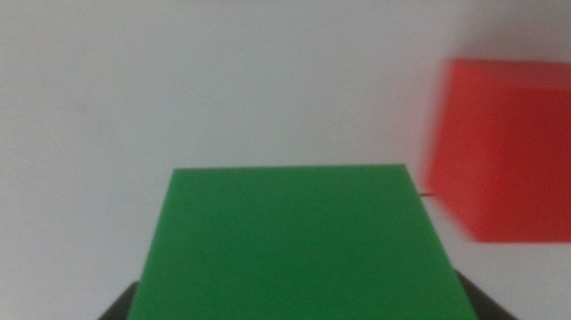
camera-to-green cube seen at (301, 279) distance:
10 centimetres
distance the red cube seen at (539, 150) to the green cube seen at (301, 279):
10 centimetres
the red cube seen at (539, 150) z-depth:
17 centimetres
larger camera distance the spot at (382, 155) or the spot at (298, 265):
the spot at (382, 155)
